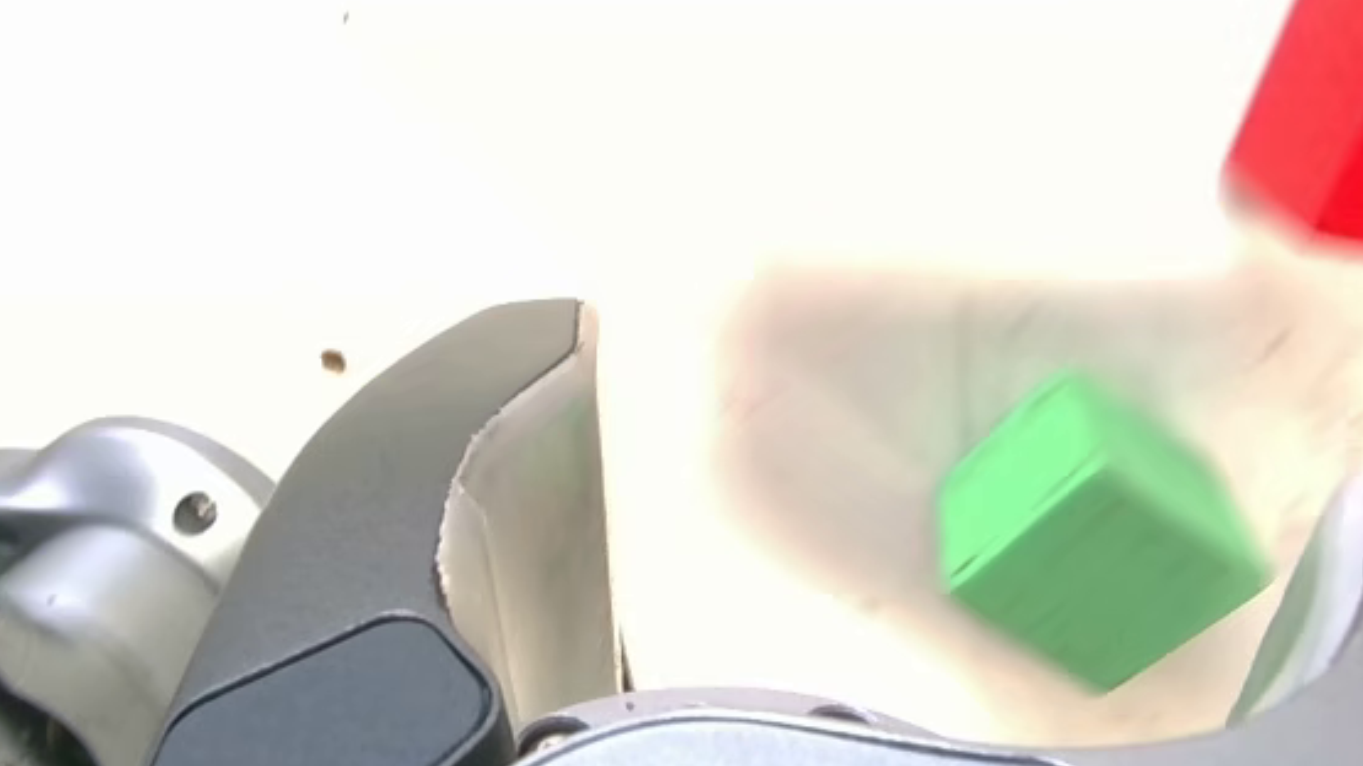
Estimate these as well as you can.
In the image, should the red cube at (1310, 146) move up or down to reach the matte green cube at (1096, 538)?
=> Down
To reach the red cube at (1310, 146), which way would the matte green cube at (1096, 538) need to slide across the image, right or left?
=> Right
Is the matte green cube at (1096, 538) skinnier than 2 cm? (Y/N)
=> N
